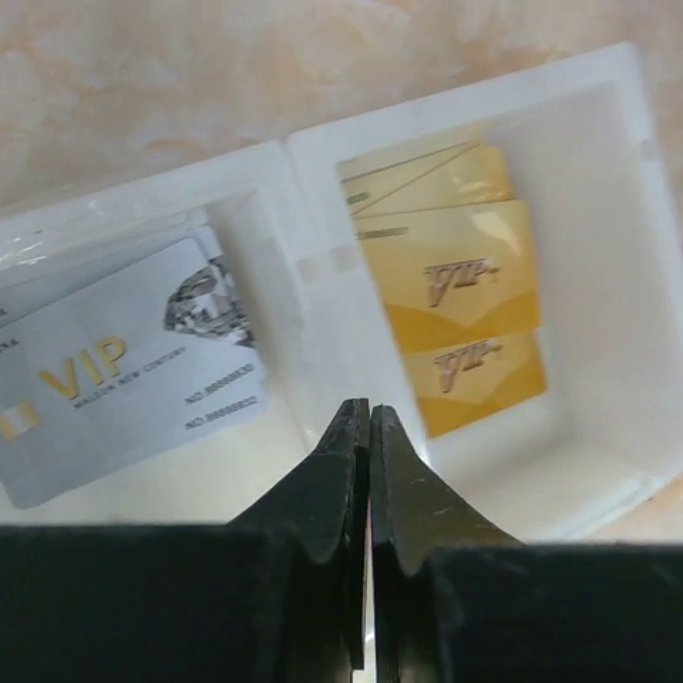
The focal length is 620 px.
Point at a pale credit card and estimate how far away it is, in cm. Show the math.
Location: (120, 373)
Edge pixels: (71, 295), (148, 456)
Apparent size = √((148 − 71)² + (456 − 295)²) = 178 px
Actual size ≈ 5.8 cm
Distance = focal length × actual size ÷ apparent size = 620 × 5.8 ÷ 178 = 20.2 cm
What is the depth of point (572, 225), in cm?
23.5
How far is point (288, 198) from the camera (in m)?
0.162
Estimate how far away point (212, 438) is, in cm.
23.3
